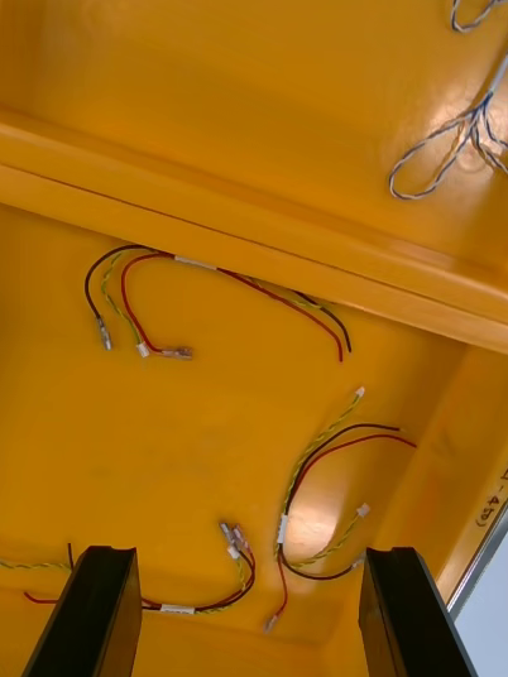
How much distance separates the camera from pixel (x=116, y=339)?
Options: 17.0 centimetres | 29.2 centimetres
29.2 centimetres
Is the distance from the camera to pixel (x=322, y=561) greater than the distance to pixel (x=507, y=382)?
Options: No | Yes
Yes
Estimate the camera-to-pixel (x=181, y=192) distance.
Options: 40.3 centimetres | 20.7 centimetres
20.7 centimetres
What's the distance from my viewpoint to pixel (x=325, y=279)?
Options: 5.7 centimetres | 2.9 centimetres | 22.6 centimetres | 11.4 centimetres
22.6 centimetres
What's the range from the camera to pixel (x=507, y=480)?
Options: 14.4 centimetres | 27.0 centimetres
27.0 centimetres
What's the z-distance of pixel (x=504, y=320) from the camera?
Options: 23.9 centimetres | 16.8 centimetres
23.9 centimetres
